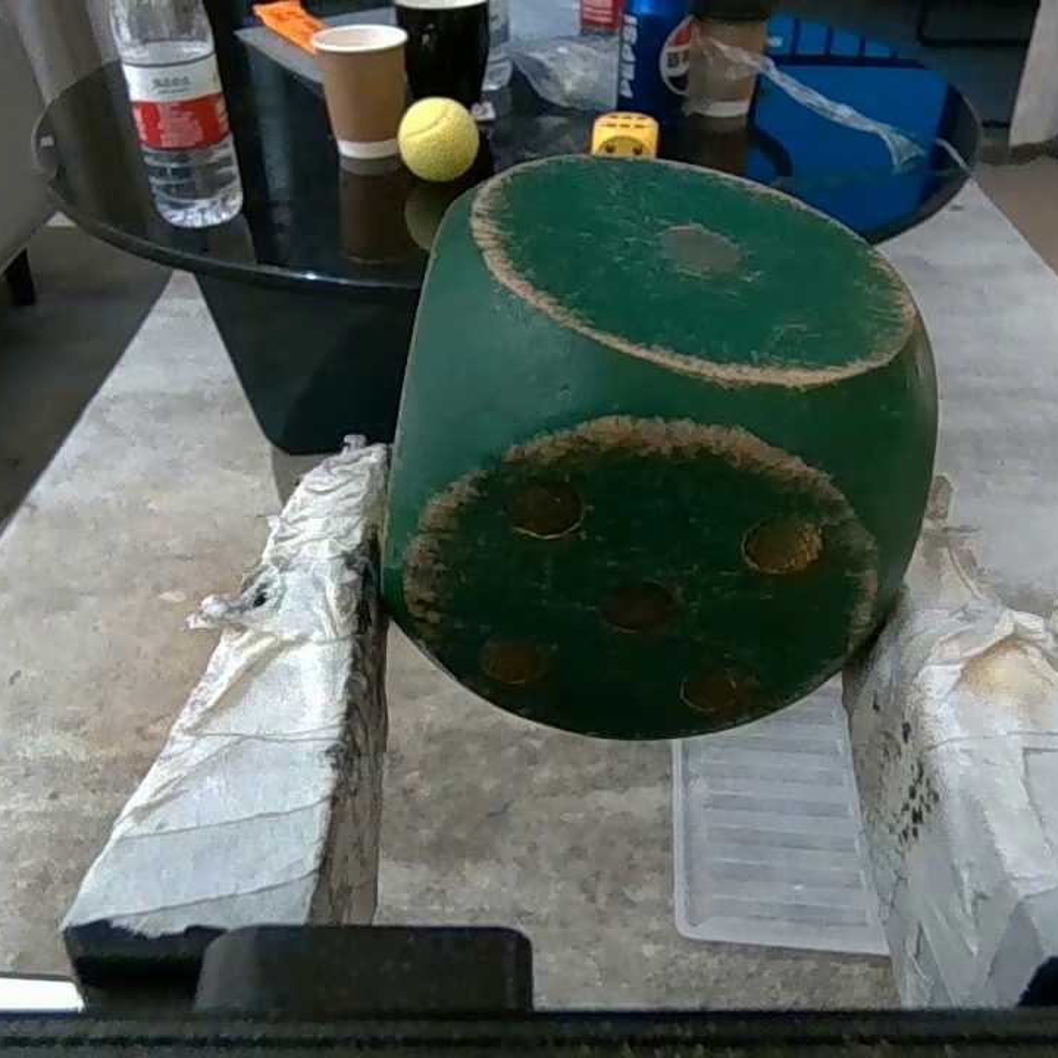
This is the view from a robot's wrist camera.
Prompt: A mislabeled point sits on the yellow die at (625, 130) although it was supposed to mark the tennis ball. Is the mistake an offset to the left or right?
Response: right

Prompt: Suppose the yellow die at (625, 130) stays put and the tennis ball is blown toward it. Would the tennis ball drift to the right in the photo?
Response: yes

